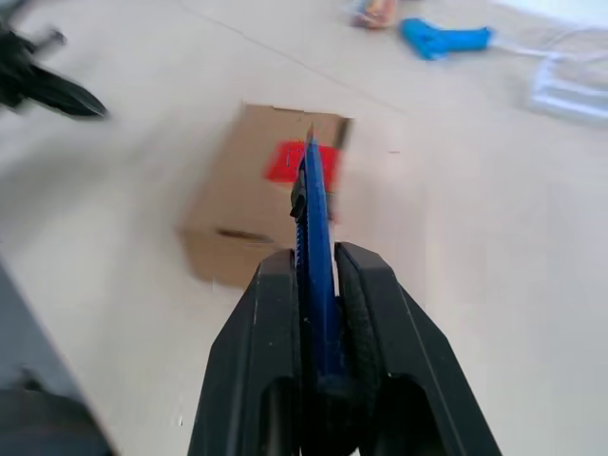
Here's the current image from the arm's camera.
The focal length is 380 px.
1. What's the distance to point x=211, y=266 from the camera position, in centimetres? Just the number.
27.8
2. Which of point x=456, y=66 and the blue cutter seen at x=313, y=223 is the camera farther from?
point x=456, y=66
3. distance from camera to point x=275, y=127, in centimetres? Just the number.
31.8
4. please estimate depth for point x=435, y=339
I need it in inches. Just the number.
2.5
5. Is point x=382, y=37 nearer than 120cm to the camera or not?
Yes
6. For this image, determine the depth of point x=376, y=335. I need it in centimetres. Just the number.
6.0
